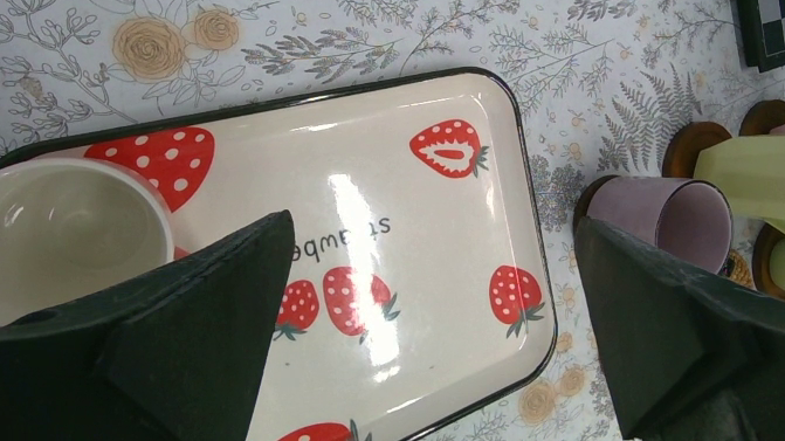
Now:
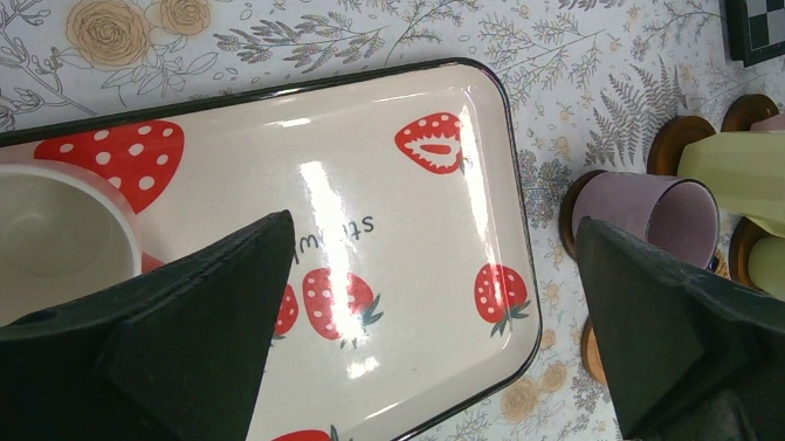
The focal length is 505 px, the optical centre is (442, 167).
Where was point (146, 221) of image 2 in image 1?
[180, 219]
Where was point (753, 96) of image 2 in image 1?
[771, 102]
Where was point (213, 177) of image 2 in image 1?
[240, 179]
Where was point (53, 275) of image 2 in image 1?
[97, 267]
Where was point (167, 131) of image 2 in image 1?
[199, 137]
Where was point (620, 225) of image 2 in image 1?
[627, 226]
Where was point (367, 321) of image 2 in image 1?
[385, 318]
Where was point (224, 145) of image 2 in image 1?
[250, 150]
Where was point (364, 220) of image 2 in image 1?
[381, 221]
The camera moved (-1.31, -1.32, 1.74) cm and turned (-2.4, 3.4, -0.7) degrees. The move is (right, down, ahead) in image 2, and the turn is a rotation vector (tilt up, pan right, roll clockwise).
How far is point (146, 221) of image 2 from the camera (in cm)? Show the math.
Match in image 1: (180, 219)
Lens distortion: small
Without the rotation = (180, 219) rotated by (2.4, -3.4, 0.7) degrees = (141, 196)
Disparity in y = 196 − 221 = -25 px
Pixels from centre = 196 − 167 = 29 px
Depth = (focal length × move down − pixels from centre × move ahead) / disparity = (505 × (-1.32) − 29 × 1.74) / (-25) = (-666.6 − 50.46) / (-25) = -717.06 / (-25) = 28.7 cm
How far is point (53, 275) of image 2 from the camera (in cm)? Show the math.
Match in image 1: (97, 267)
Lens distortion: small
Without the rotation = (97, 267) rotated by (2.4, -3.4, 0.7) degrees = (53, 245)
Disparity in y = 245 − 275 = -30 px
Pixels from centre = 245 − 167 = 78 px
Depth = (focal length × move down − pixels from centre × move ahead) / disparity = (505 × (-1.32) − 78 × 1.74) / (-30) = (-666.6 − 135.72) / (-30) = -802.32 / (-30) = 26.7 cm
